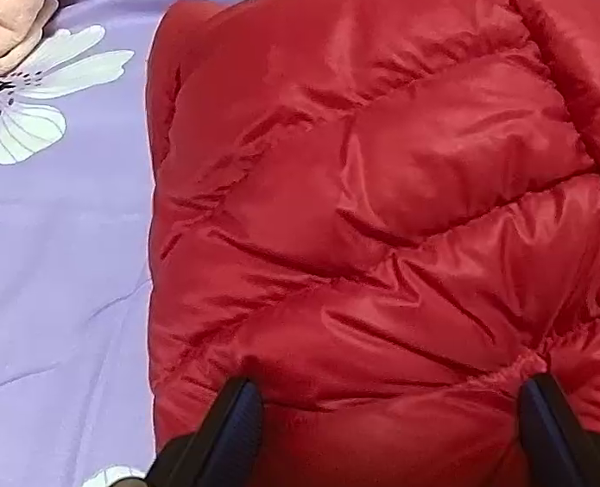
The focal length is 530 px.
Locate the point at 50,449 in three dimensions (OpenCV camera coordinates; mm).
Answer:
(-105, 81, 189)

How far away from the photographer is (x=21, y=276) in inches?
9.91

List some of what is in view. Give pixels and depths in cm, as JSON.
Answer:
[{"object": "red quilted puffer jacket", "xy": [483, 174], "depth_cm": 10.2}]

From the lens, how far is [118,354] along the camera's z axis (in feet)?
0.71

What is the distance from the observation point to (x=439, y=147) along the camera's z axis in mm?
102

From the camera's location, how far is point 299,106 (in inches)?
4.50

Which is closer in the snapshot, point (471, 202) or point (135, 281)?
point (471, 202)

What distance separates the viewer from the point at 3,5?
394mm

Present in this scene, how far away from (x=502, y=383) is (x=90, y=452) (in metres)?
0.16

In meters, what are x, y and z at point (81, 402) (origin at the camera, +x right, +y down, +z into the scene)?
(-0.093, 0.064, 0.203)

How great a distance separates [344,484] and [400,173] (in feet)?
0.21

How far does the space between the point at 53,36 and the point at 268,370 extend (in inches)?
18.24

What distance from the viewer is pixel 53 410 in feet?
0.66

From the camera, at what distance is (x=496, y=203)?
0.341 ft

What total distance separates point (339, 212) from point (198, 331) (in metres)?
0.04

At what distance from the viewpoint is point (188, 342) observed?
0.12m
